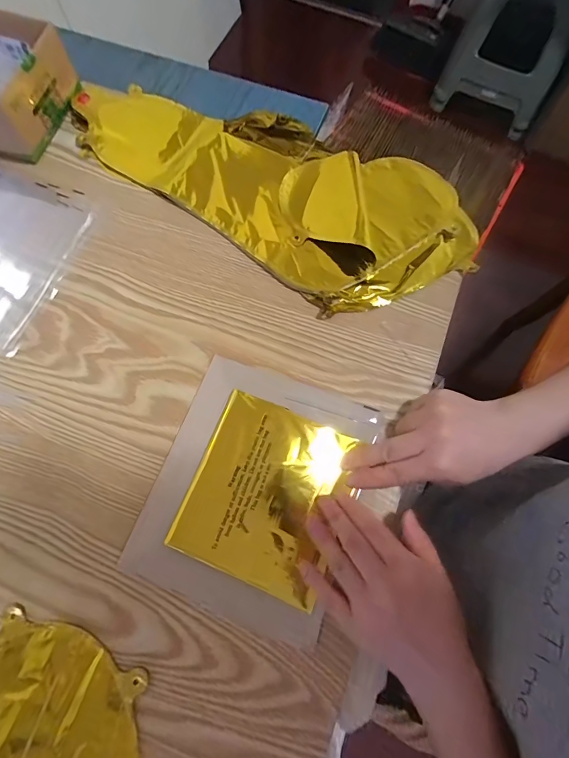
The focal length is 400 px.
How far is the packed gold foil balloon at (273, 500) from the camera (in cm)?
33.5
